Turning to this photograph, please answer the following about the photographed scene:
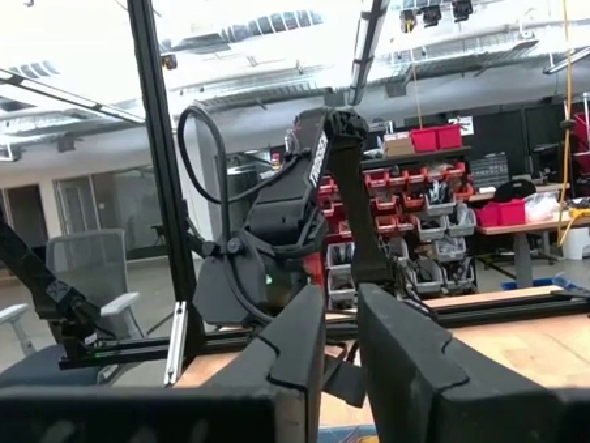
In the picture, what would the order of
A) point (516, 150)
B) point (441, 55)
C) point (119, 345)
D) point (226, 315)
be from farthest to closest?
point (441, 55) > point (516, 150) > point (119, 345) > point (226, 315)

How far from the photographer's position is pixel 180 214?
2.469ft

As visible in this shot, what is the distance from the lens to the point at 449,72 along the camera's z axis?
437.0cm

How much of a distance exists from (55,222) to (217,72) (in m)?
2.357

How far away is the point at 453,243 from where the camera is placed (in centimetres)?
215.7

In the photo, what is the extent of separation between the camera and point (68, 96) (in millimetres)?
3963

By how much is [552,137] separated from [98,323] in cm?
386.3

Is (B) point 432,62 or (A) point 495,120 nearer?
(A) point 495,120

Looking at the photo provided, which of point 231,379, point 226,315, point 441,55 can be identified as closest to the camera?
point 231,379

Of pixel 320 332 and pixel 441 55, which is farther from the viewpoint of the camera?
pixel 441 55

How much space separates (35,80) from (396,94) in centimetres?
339.7

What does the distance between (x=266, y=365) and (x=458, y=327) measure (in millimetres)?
741

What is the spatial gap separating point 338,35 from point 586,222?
258.9 cm

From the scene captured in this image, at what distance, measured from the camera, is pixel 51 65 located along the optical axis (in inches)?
142.00

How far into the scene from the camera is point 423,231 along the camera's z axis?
2.175m

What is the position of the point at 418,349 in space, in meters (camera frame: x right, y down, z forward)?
(0.020, 0.021, 0.069)

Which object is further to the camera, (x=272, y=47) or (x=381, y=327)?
(x=272, y=47)

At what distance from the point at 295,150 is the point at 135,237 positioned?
4.341 meters

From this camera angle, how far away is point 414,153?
218.0 centimetres

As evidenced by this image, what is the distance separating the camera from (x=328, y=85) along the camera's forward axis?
174.72 inches

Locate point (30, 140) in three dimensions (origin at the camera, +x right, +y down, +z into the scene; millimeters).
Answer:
(-2764, -846, 4418)

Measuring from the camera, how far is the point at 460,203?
2133 millimetres

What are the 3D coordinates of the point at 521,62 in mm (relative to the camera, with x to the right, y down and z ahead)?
(2317, -1627, 4332)
